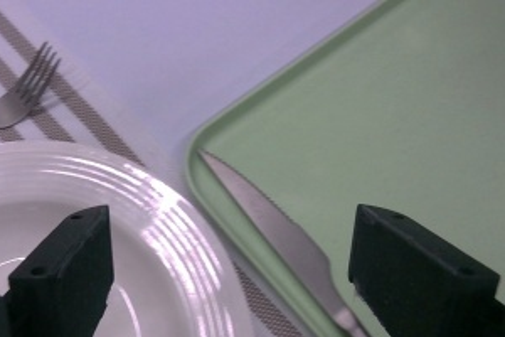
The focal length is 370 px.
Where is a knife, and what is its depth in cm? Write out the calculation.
Position in the image: (292, 243)
Edges: (303, 283), (329, 262)
Span in the image = √((329 - 303)² + (283 - 262)²) = 33 px
Real span ≈ 1.9 cm
Distance from the camera = focal length · real span / span in the image = 370 · 1.9 / 33 = 21.3 cm
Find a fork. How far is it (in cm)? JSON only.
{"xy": [4, 113], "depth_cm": 24.0}
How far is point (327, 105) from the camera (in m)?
0.241
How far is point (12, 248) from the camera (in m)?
0.194
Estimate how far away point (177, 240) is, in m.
0.176
